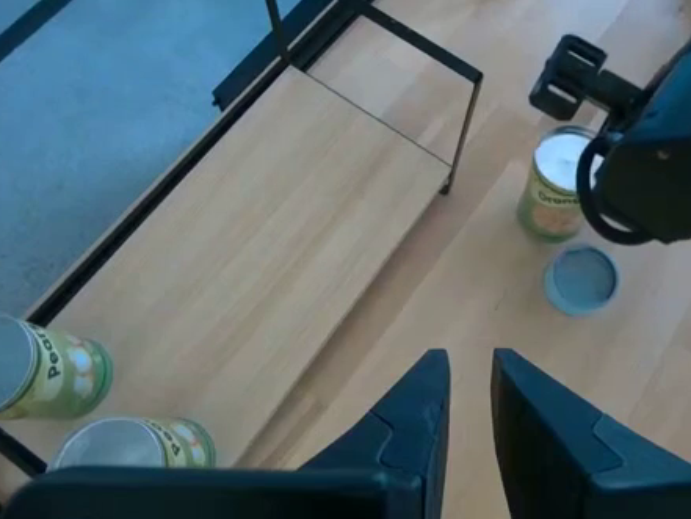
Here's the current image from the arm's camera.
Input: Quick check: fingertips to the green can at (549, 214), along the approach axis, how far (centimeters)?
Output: about 36.5 centimeters
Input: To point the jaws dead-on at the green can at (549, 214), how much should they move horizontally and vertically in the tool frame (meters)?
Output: right: 0.108 meters / down: 0.043 meters
